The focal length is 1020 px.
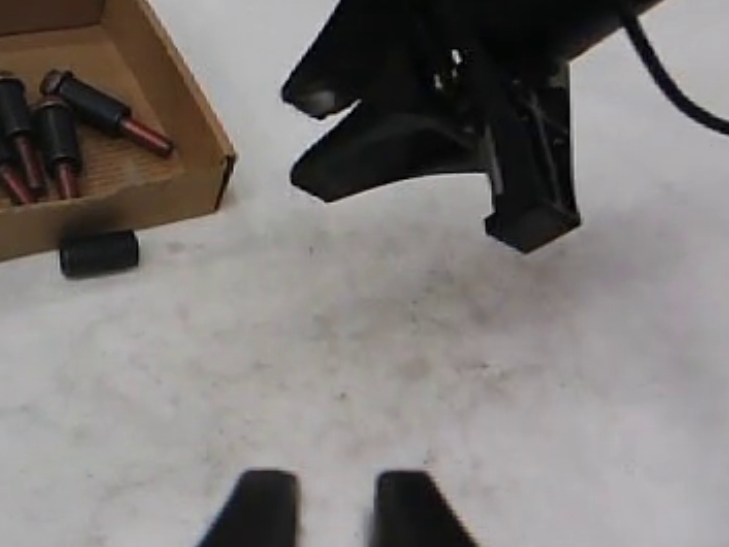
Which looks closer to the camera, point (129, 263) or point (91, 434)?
point (91, 434)

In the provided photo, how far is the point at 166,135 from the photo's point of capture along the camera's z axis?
1.740ft

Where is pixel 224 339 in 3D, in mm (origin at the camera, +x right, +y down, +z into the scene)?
(-64, 30, 465)

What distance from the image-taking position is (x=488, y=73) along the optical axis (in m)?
0.295

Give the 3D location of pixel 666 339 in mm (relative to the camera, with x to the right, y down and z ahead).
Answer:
(157, 34, 541)

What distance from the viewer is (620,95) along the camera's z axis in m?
0.667

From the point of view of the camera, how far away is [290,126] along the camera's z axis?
0.565m

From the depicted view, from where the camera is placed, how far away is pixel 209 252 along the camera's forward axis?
49.4 cm

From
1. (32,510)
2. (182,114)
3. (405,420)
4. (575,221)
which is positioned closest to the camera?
(575,221)

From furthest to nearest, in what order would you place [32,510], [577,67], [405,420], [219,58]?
[577,67] → [219,58] → [405,420] → [32,510]

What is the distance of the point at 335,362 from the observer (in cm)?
47.4

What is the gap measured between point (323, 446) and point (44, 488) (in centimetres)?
11.8

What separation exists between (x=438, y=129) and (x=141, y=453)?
19.5 centimetres

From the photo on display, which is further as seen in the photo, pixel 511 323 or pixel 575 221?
pixel 511 323

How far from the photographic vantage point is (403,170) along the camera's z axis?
1.145 ft

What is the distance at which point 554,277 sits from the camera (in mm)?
547

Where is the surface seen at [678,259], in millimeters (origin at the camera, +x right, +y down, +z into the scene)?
(176, -8, 582)

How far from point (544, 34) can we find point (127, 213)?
242 mm

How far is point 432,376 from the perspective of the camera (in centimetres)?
48.4

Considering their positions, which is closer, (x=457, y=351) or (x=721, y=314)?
(x=457, y=351)

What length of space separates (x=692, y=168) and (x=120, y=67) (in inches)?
13.76

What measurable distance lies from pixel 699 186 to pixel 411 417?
0.270 meters

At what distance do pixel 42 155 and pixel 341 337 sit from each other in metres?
0.171
